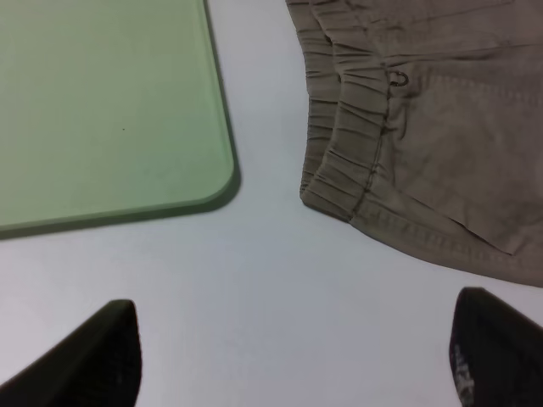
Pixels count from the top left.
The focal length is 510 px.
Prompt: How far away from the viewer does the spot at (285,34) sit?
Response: 50.8 cm

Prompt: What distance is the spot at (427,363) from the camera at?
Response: 34.4 cm

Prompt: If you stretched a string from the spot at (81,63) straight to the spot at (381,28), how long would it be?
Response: 27.7 cm

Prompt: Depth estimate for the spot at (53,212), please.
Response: 38.6 cm

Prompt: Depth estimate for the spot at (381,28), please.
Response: 48.6 cm

